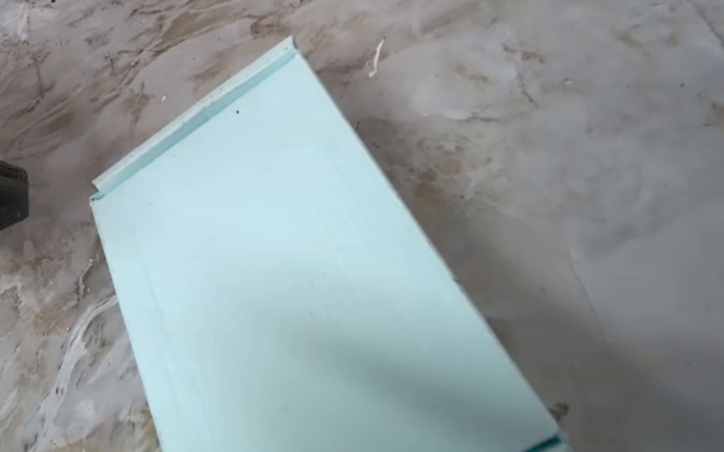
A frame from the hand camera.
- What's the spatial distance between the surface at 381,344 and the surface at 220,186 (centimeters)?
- 7.7 centimeters.
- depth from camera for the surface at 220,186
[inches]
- 7.4 inches.
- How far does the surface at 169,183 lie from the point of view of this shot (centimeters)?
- 19.4 centimeters.
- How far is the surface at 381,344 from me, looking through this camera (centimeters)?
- 16.0 centimeters.
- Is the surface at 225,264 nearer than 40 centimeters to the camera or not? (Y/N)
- Y.
